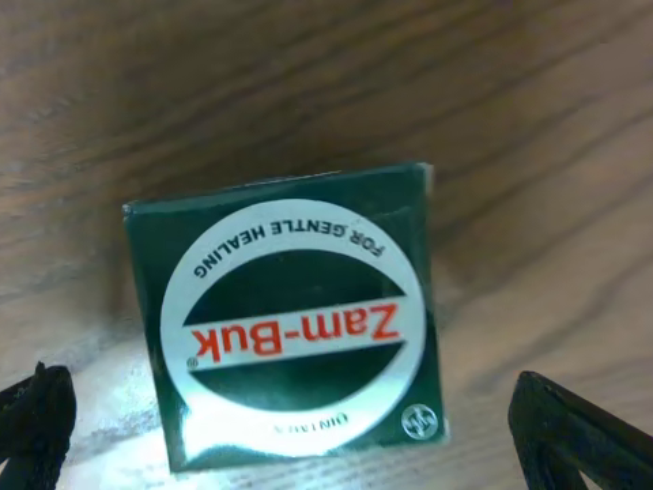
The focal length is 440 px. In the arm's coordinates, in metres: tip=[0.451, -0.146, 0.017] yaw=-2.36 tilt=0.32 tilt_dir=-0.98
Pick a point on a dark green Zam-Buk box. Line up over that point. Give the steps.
Dark green Zam-Buk box: at (282, 263)
Going straight down, the gripper lands at: (290, 405)
Gap right in the picture ≈ -0.002 m
Gap up in the picture ≈ 0.032 m
Picture right, in the arm's axes = (cos(yaw), sin(yaw)) = (cos(-2.36), sin(-2.36)) = (-0.710, -0.704)
Picture up, in the arm's axes = (-sin(yaw), cos(yaw)) = (0.704, -0.710)
Move = gap right × picture right + gap up × picture up = -0.002 × (-0.710, -0.704) + 0.032 × (0.704, -0.710) = (0.024, -0.021) m
New position = tip + move = (0.451, -0.146) + (0.024, -0.021) = (0.475, -0.167) m
Length of the move = √(0.024² + (-0.021)²) = 0.032 m
Lined up before moving (within 0.02 m)? 0.032 ≥ 0.02, so no
